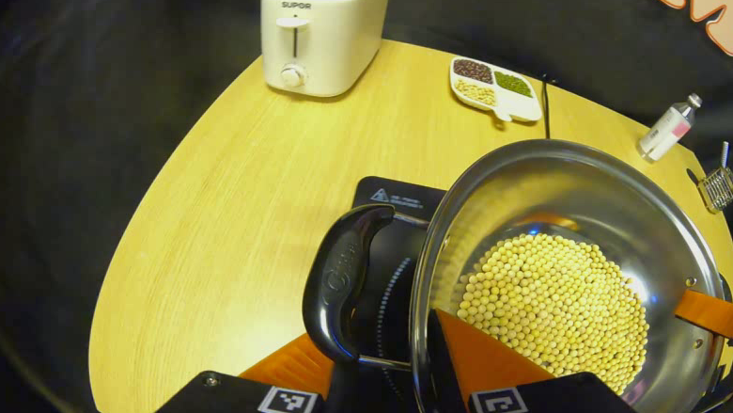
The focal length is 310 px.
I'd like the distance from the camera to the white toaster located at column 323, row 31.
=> 11.0 in
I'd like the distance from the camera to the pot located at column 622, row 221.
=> 7.3 in
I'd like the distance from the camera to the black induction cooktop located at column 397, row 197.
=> 9.8 in
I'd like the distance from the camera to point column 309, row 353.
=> 4.0 in
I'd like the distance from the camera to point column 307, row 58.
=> 12.4 in
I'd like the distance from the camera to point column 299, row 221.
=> 10.8 in
